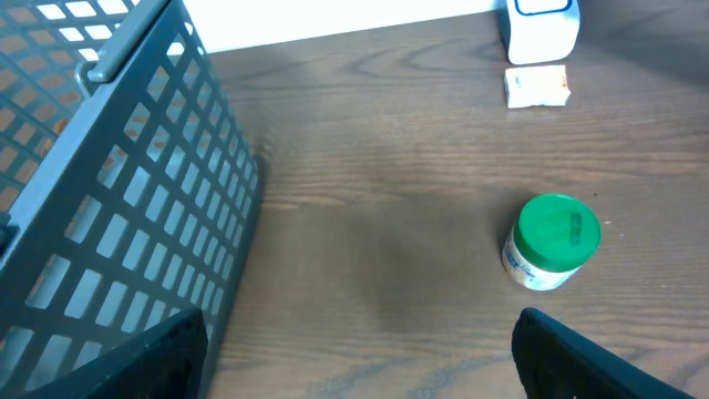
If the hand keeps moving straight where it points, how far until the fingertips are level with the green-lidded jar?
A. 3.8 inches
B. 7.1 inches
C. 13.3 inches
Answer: B
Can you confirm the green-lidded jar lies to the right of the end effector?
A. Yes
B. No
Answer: A
